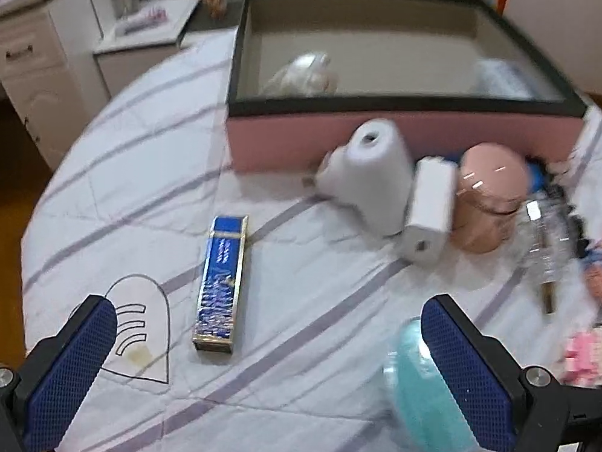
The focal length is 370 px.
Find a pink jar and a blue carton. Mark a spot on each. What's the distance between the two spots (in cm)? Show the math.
Pink jar: pixel (489, 195), depth ≈ 17.1 cm
Blue carton: pixel (222, 286), depth ≈ 18.6 cm
Gap in the image plane ≈ 14.8 cm
Depth gap = 18.6 − 17.1 = 1.5 cm
Total distance = √(gap in the image plane² + depth gap²) = √(14.8² + 1.5²) = 14.9 cm
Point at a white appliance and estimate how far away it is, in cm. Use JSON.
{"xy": [375, 171], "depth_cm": 19.5}
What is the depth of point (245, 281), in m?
0.20
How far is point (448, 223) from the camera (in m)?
0.18
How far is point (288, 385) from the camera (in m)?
0.16
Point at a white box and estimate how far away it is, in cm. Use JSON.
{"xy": [426, 213], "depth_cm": 18.2}
